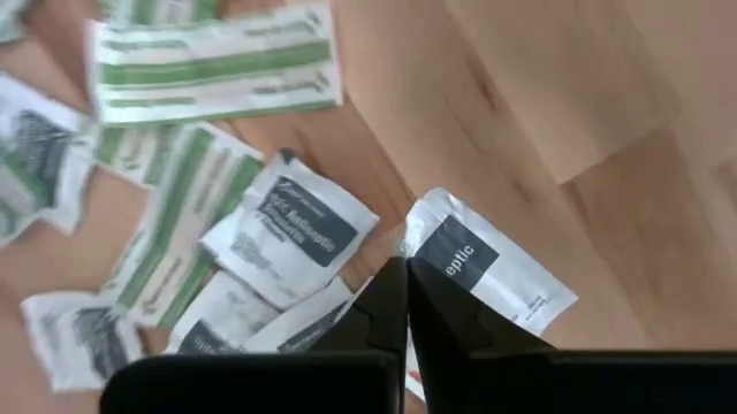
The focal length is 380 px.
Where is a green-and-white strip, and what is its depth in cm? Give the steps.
Pixel: (249, 64)
Opposite edges: (94, 76), (336, 54)
Apparent size = sqrt((336 - 94)^2 + (76 - 54)^2) = 243 px
Real size ≈ 8.6 cm
Distance from the camera = focal length * real size / apparent size = 380 * 8.6 / 243 = 13.4 cm
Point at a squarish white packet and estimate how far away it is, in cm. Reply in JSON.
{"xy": [228, 312], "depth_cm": 15.2}
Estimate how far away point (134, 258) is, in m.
0.154
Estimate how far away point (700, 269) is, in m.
0.127
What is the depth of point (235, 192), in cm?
14.1
